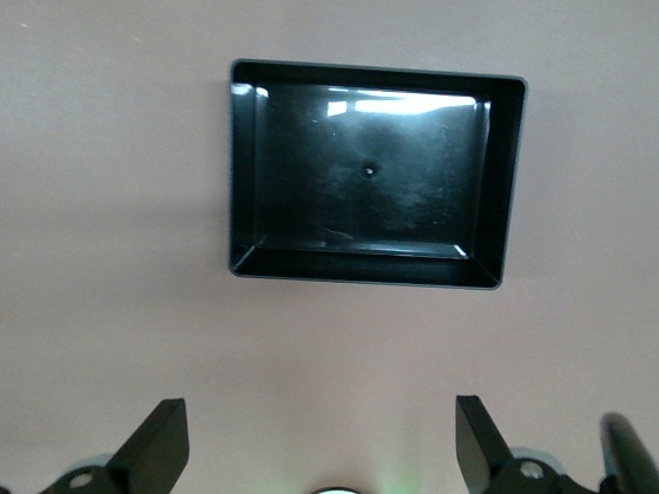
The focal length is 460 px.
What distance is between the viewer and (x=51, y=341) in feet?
2.247

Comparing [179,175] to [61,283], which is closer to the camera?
[179,175]

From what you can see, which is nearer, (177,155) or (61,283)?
(177,155)

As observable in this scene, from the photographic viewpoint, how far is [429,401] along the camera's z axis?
0.680 meters

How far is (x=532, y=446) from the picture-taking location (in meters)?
0.690

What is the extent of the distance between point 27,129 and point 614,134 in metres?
0.770

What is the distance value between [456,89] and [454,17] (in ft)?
0.287

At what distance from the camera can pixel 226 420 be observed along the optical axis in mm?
705

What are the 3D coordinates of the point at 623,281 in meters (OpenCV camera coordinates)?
(0.413, 0.048, 0.620)

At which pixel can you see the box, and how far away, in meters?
(361,265), 0.594 meters

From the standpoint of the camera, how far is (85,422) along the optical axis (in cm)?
71.7

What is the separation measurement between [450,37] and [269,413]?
58.6 centimetres

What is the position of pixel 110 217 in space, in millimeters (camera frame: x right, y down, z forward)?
(-299, -41, 635)

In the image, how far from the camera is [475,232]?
0.614 meters

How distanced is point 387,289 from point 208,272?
0.829ft

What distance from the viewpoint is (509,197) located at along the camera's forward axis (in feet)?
1.694

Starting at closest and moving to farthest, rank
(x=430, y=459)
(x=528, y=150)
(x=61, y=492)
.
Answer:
(x=61, y=492), (x=528, y=150), (x=430, y=459)

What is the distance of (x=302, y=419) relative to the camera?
69.8cm
